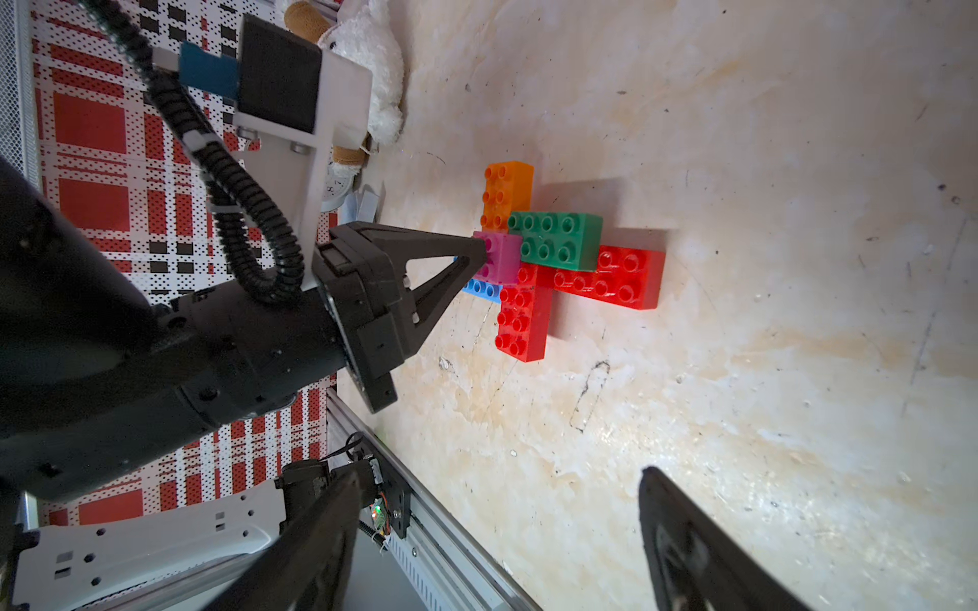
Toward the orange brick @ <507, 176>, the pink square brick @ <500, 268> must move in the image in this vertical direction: up.
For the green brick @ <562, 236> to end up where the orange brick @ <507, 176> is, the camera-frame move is 31 mm left, 45 mm up and 33 mm forward.
